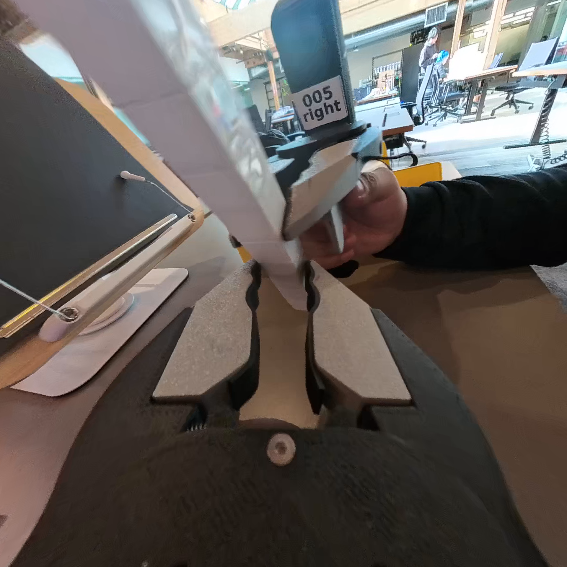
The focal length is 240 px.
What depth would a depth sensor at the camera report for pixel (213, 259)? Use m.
The camera is 0.419 meters from pixel (213, 259).

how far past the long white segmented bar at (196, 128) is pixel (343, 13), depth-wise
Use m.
Estimated 4.580 meters.

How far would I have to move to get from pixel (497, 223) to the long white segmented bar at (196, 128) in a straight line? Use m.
The distance is about 0.291 meters.

